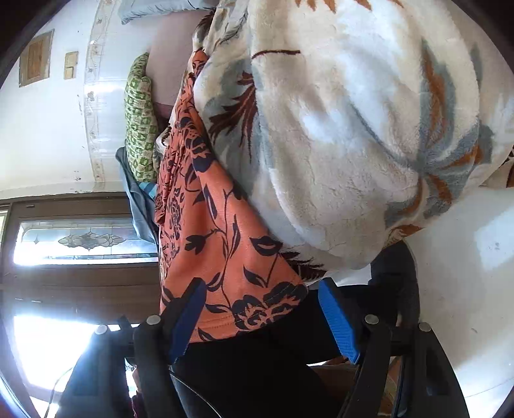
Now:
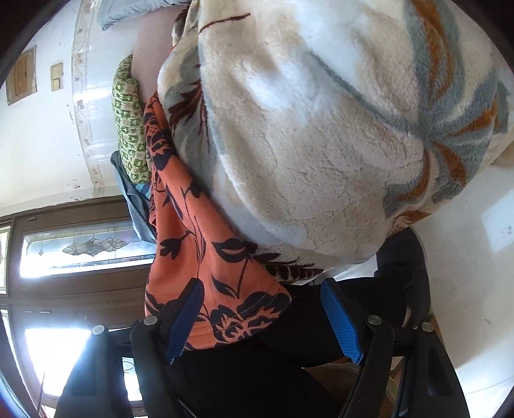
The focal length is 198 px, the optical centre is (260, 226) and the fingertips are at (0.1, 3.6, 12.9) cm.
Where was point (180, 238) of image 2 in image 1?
[205, 235]
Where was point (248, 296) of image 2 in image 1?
[275, 285]
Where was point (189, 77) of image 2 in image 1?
[230, 92]
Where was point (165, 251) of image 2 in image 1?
[191, 246]
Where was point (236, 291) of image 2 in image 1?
[265, 281]
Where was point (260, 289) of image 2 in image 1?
[286, 279]
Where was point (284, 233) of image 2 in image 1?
[309, 234]
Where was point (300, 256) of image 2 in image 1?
[314, 256]
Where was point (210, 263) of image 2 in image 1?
[243, 257]
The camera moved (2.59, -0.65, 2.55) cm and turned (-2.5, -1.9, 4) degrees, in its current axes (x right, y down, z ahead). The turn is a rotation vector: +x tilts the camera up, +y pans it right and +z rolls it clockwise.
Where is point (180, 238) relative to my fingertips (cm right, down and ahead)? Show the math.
In image 1: (205, 235)
Lens distortion: too large to triangulate
Estimated depth ≈ 15.6 cm
Right of the camera ≈ -6.8 cm
Down from the camera ≈ 1.0 cm
From the fingertips = (right, down, depth) - fingertips = (-6.8, 1.0, 15.6) - (0.1, 3.6, 12.9) = (-6.9, -2.6, 2.7) cm
If I closed now, would that point be between the fingertips? no
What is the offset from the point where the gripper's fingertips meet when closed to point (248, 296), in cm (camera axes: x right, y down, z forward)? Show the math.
In image 1: (275, 285)
Lens distortion: small
With the camera's turn undone = (275, 285) rotated by (2.5, 1.9, -4) degrees = (285, 274)
Shift in x = 285 - 248 = 37 px
Pixels from centre = 285 - 260 = 25 px
Depth = (focal length × move right - pixels from centre × move ahead) / shift = (198 × 2.59 - 25 × 2.55) / 37 = (512.82 - 63.75) / 37 = 449.07 / 37 = 12.1 cm
Right of the camera ≈ -0.8 cm
Down from the camera ≈ 4.5 cm
From the fingertips = (right, down, depth) - fingertips = (-0.8, 4.5, 12.1) - (0.1, 3.6, 12.9) = (-0.9, 0.9, -0.8) cm
If I closed now, would that point be between the fingertips? yes
